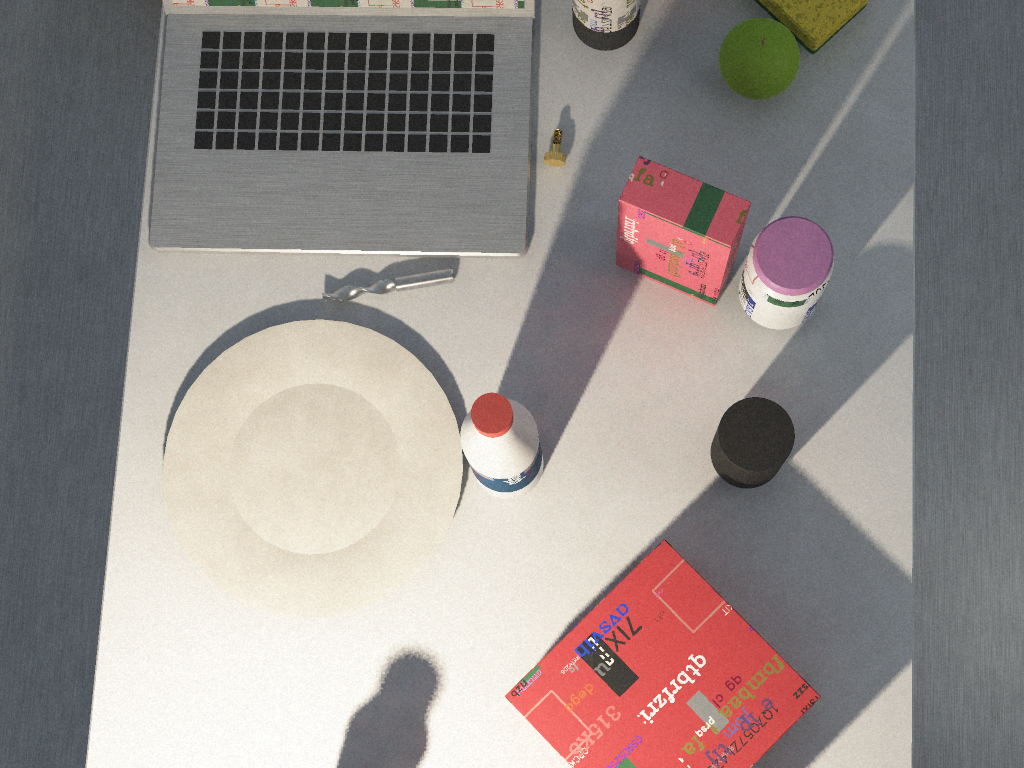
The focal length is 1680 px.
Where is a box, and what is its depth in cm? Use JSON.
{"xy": [662, 679], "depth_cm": 130.4}
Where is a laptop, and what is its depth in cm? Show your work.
Pixel: (345, 128)
Edges: (157, 123), (531, 129)
Apparent size = √((531 − 157)² + (129 − 123)²) = 374 px
Physical size ≈ 33.3 cm
Distance = focal length × physical size / apparent size = 1680 × 33.3 / 374 = 149.6 cm
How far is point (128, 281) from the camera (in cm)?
244.1
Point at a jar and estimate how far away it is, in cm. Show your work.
Pixel: (786, 272)
Edges: (749, 254), (822, 290)
Apparent size = √((822 − 749)² + (290 − 254)²) = 81 px
Physical size ≈ 6.6 cm
Distance = focal length × physical size / apparent size = 1680 × 6.6 / 81 = 136.9 cm
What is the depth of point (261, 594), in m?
1.400
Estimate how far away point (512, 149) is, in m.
1.471
